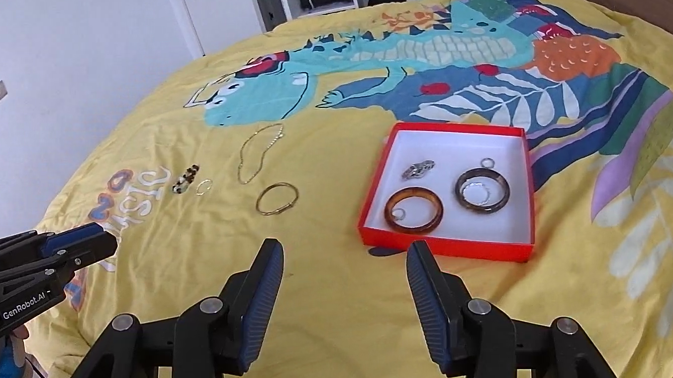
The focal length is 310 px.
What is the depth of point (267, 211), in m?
0.455
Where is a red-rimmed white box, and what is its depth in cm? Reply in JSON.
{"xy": [503, 234], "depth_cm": 33.1}
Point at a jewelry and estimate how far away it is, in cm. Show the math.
Position in the image: (403, 193)
Opposite edges: (384, 210), (443, 210)
Size in pixels = 443 - 384 = 59 px
Real size ~ 7.6 cm
Depth = focal length * real size / size in pixels = 310 * 7.6 / 59 = 39.9 cm
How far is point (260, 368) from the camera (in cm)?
26.7
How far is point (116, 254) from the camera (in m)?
0.429
